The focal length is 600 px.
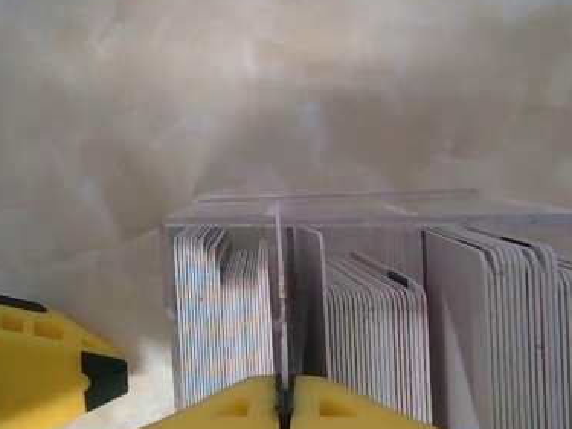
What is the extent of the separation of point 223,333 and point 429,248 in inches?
1.96

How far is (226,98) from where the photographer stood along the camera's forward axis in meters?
0.194

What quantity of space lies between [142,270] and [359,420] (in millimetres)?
147

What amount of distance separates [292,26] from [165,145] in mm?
59

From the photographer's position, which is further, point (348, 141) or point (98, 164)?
point (98, 164)

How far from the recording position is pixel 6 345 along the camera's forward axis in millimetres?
189

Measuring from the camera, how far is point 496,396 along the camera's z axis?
0.303ft

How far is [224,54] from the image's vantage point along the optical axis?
0.634ft

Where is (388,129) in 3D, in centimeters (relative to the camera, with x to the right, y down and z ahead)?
(3.0, -2.5, 17.7)

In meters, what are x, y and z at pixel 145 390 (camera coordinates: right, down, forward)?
(-0.049, 0.062, 0.214)

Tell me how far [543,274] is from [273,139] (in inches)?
4.47

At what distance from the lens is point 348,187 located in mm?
183

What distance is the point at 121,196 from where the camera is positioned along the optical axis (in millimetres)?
211

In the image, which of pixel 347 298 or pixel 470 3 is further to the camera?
pixel 470 3

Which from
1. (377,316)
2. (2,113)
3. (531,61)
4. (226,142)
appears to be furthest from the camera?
(2,113)

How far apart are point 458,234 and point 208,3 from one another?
0.401 feet

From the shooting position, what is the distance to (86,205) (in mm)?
217

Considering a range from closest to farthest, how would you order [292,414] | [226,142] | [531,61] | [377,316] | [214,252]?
[292,414] → [377,316] → [214,252] → [531,61] → [226,142]

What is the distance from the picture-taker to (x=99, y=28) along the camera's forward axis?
0.686 feet

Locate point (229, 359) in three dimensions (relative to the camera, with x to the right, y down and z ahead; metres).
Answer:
(-0.013, 0.032, 0.136)

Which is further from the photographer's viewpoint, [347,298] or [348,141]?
[348,141]

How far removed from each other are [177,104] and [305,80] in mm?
46

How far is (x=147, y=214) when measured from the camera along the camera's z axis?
8.20 inches
